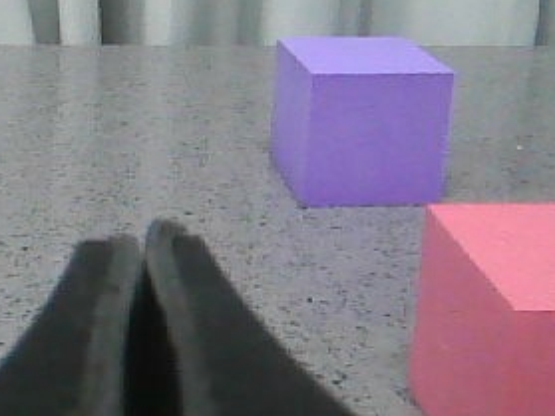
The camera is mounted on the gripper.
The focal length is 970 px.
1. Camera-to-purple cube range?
roughly 40.8 centimetres
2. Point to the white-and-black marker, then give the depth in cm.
This image doesn't seem to have a white-and-black marker in it.
